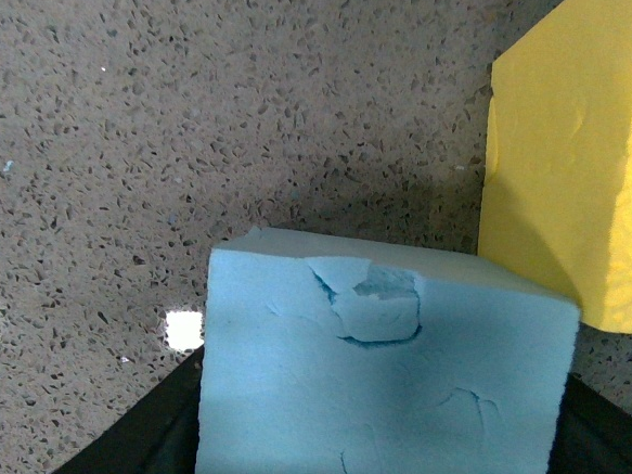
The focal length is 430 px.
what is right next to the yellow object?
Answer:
a light blue block is right next to it.
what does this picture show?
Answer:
a close-up from above of a worn light blue block and a yellow block on a speckled grey surface, with dark gripper parts at the bottom edge.
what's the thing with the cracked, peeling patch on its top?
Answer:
a light blue block
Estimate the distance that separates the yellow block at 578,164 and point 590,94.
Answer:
roughly 1.1 cm
